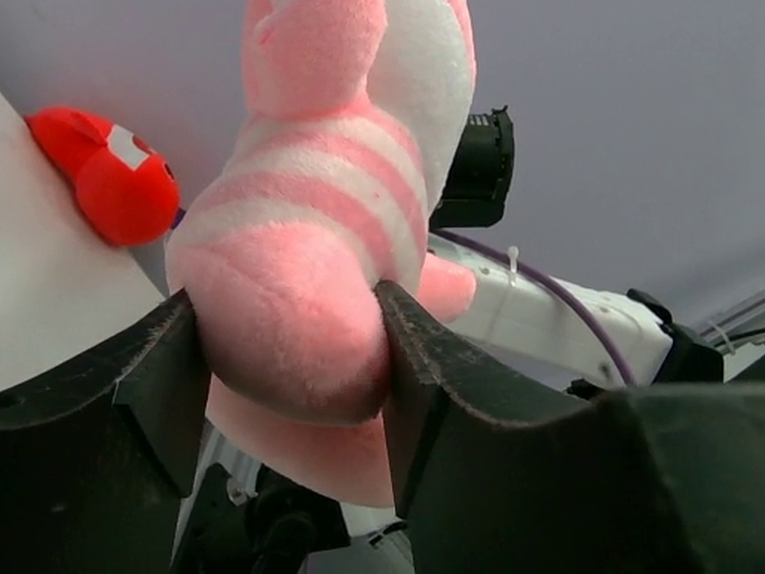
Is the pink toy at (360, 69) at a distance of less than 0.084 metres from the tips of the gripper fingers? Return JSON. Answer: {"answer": true}
